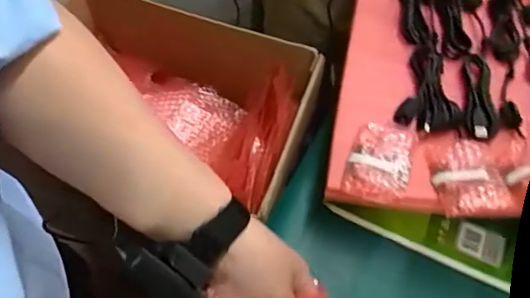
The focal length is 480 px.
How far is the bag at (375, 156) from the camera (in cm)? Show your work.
Edges: (393, 122), (375, 200)
True size ≈ 9.4 cm
Size in pixels = √((393 − 375)² + (200 − 122)²) = 80 px
Depth = focal length × true size ÷ size in pixels = 480 × 9.4 ÷ 80 = 56.4 cm
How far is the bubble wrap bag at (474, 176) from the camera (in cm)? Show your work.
Edges: (456, 137), (489, 211)
True size ≈ 9.0 cm
Size in pixels = √((489 − 456)² + (211 − 137)²) = 81 px
Depth = focal length × true size ÷ size in pixels = 480 × 9.0 ÷ 81 = 53.3 cm
